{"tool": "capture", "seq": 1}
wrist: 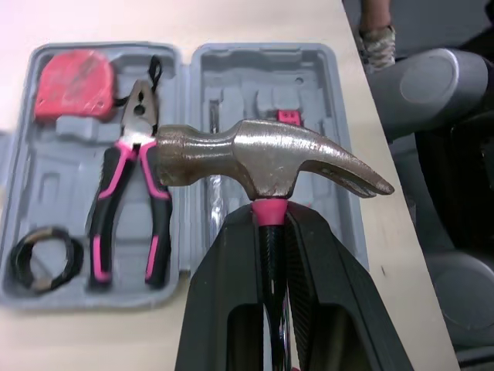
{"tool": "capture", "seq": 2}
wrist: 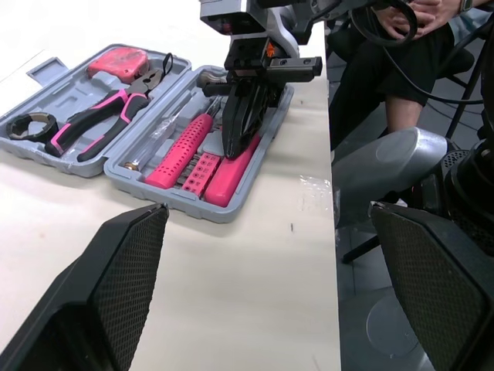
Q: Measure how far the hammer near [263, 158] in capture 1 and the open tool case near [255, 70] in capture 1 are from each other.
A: approx 18.7 centimetres
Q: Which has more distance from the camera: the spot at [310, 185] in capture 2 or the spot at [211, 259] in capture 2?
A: The spot at [310, 185] in capture 2 is farther.
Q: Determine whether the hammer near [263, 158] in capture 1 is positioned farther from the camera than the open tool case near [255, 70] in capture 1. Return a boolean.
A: false
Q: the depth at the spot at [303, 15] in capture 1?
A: 29.5 centimetres.
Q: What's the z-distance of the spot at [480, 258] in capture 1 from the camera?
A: Looks like 29.9 centimetres.
